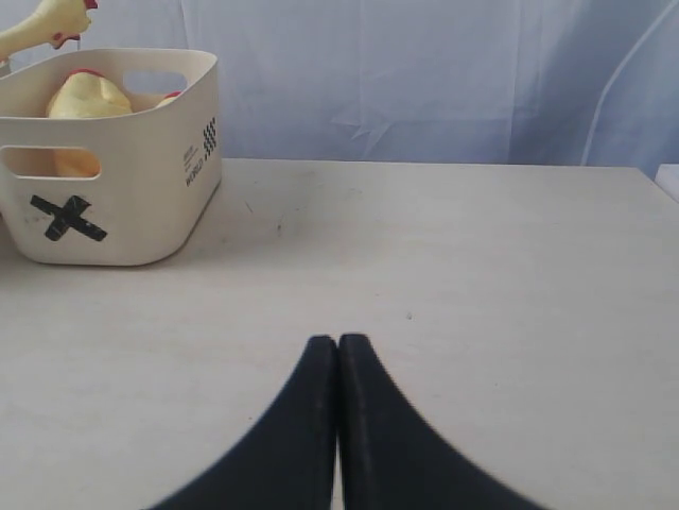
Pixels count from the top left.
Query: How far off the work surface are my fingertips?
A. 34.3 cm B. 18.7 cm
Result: B
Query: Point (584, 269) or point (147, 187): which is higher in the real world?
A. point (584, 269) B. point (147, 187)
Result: B
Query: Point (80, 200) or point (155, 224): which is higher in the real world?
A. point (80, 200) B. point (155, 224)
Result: A
